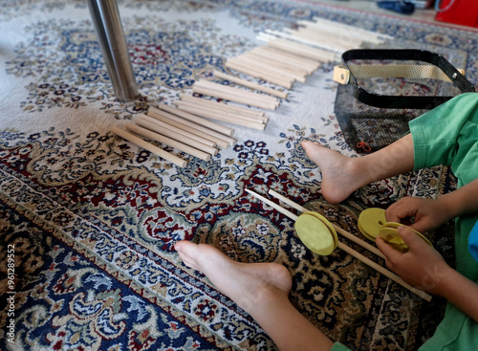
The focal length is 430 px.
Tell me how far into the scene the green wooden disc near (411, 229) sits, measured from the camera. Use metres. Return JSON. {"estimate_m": 0.507}
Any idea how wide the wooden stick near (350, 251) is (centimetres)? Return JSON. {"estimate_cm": 0.7}
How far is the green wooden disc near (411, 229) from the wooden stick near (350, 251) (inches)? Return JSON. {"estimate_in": 3.6}
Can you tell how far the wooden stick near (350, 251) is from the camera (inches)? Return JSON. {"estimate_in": 22.4}
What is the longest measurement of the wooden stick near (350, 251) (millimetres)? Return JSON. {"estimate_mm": 273}
